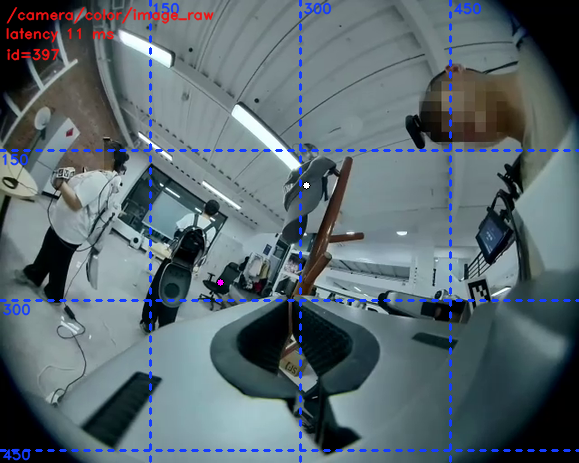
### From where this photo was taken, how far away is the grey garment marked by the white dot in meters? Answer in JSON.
{"estimate_m": 0.292}

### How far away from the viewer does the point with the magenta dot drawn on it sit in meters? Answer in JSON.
{"estimate_m": 3.071}

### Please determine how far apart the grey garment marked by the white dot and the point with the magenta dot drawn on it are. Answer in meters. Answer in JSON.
{"estimate_m": 3.558}

